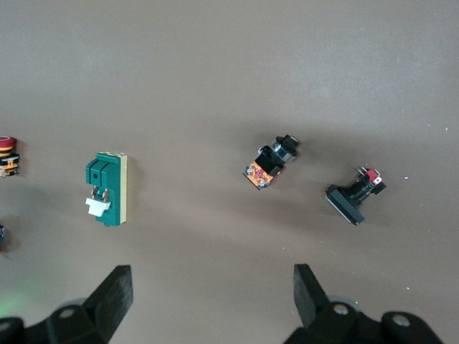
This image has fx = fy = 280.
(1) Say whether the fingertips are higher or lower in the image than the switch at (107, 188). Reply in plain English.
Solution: The fingertips are lower in the image.
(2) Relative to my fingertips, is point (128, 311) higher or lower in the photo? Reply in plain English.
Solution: Point (128, 311) is lower in the photo.
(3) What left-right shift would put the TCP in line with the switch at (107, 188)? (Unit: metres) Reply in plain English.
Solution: Centering the tool tip on the switch at (107, 188) calls for a sideways translation of 0.181 metres to the left.
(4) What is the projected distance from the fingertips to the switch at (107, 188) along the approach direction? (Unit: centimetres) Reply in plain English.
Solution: For the fingertips to be even with the switch at (107, 188), the arm must advance 27.5 centimetres.
